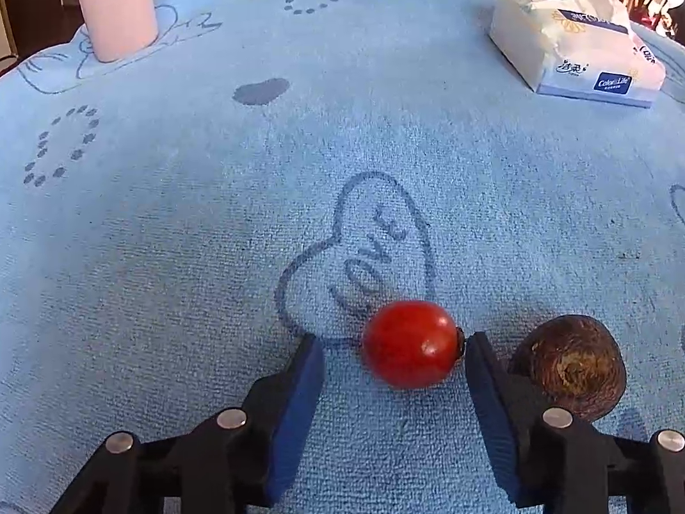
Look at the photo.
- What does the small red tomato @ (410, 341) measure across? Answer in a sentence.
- The span of the small red tomato @ (410, 341) from edge to edge is 3.1 cm.
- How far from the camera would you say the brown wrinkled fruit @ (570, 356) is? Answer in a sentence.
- Relative to the camera, the brown wrinkled fruit @ (570, 356) sits at a depth of 11.3 cm.
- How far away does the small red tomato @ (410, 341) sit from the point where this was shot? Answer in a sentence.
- In camera coordinates, the small red tomato @ (410, 341) has a depth of 10.9 cm.
